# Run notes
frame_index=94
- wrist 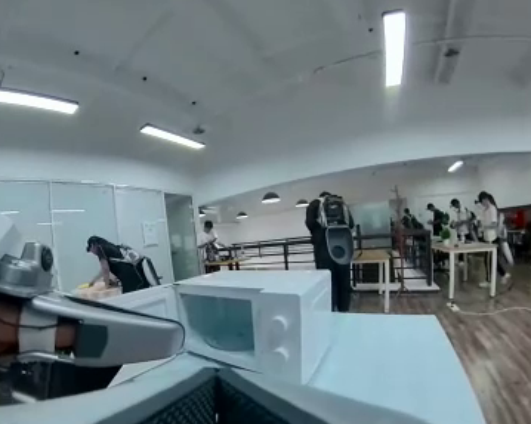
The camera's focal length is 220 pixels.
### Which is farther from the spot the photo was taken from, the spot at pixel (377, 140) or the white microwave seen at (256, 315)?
the spot at pixel (377, 140)

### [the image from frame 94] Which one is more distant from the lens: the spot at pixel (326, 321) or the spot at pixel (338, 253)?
the spot at pixel (338, 253)

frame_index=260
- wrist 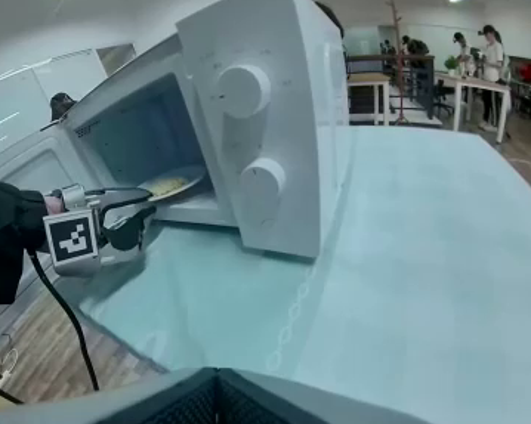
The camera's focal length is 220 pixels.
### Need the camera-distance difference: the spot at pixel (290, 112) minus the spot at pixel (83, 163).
-18 centimetres

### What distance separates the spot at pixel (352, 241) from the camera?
28 centimetres

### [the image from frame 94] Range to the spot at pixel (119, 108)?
308 centimetres

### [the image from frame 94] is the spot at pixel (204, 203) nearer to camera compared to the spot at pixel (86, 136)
no

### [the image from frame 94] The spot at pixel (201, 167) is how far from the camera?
512 centimetres

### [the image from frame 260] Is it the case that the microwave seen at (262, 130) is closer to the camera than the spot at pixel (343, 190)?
yes

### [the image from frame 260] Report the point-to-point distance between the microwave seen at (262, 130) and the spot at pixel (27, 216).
26 centimetres

